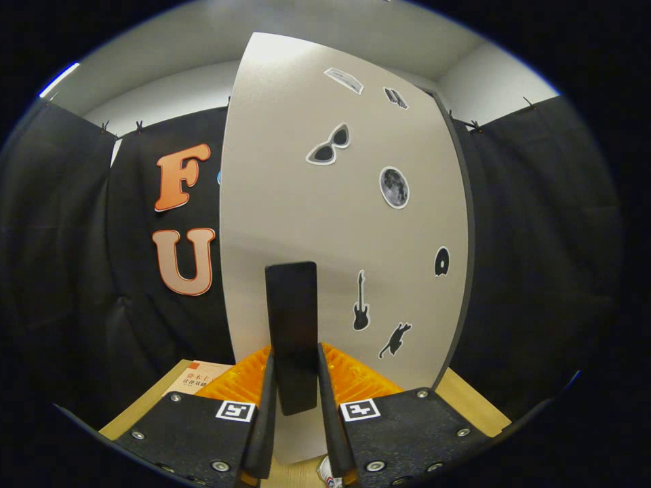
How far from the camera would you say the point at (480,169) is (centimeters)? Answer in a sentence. From the lens, the point at (480,169) is about 81.2 centimeters away.
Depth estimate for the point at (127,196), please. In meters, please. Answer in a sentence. From the lens, the point at (127,196) is about 0.670 meters away.
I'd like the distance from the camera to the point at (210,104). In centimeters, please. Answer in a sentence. From where the picture was taken, the point at (210,104) is about 78.9 centimeters away.
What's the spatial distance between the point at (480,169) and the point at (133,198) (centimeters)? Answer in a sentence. The straight-line distance between the point at (480,169) and the point at (133,198) is 158.0 centimeters.
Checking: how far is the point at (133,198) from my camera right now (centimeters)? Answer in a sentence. The point at (133,198) sits 67.6 centimeters from the camera.
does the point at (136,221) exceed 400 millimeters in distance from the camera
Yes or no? yes
